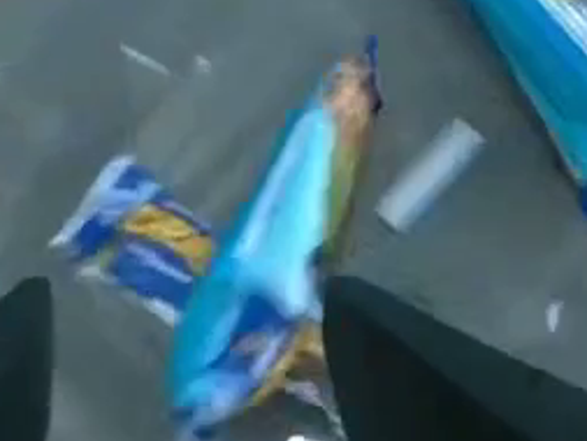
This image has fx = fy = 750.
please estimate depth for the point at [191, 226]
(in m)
The depth is 0.239 metres.
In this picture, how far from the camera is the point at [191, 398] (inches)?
8.2 inches from the camera.
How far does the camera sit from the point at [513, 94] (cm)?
Somewhere near 25.0 centimetres.
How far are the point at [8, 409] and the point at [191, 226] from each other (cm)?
The distance is about 16.3 centimetres.
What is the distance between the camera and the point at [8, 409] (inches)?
The depth is 3.0 inches.
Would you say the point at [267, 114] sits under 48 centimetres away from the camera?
Yes
